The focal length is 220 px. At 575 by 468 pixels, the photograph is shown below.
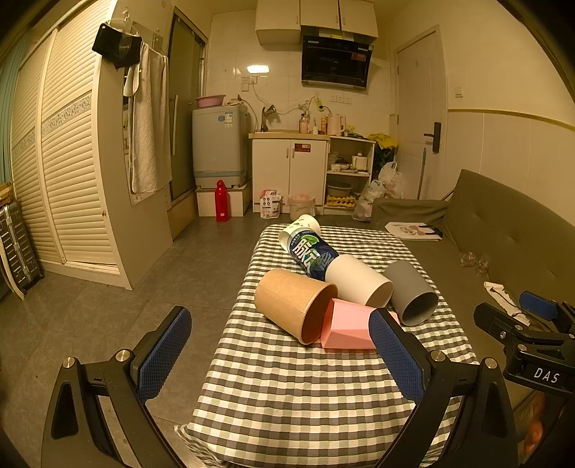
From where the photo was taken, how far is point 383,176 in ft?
6.632

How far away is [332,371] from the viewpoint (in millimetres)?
236

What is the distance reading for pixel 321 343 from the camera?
0.911 feet

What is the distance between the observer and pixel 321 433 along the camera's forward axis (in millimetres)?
162

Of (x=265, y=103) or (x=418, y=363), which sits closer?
(x=418, y=363)

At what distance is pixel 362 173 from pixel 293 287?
2.142 metres

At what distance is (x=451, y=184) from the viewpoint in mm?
1190

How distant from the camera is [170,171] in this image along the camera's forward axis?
143.8 centimetres

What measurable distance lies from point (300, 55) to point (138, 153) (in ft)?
6.631

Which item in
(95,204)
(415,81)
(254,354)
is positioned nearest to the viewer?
(254,354)

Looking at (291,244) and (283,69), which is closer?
(291,244)

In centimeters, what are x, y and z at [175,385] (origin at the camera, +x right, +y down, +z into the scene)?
(-39.2, 52.1, 64.7)

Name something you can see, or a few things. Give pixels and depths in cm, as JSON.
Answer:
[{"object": "small white cup", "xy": [306, 223], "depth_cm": 50.3}, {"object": "brown paper cup", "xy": [293, 303], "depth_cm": 25.3}, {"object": "pink faceted cup", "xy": [346, 323], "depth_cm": 24.1}, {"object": "blue printed cup", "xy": [311, 254], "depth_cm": 38.7}, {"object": "grey cup", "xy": [413, 294], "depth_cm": 27.8}]

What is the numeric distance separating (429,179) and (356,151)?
0.882 meters

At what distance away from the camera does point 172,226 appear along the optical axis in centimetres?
164.2

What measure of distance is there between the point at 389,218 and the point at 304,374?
4.003 ft

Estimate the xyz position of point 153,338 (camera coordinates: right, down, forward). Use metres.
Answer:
(-0.052, 0.038, 0.075)

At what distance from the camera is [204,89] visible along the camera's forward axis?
1.952 meters
